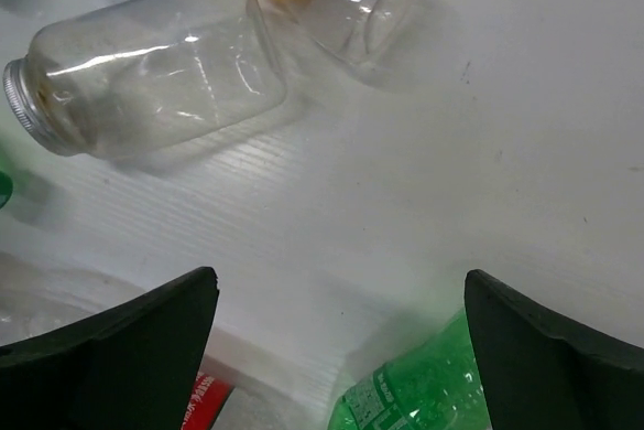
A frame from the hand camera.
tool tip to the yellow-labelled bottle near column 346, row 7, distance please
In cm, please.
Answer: 18.4cm
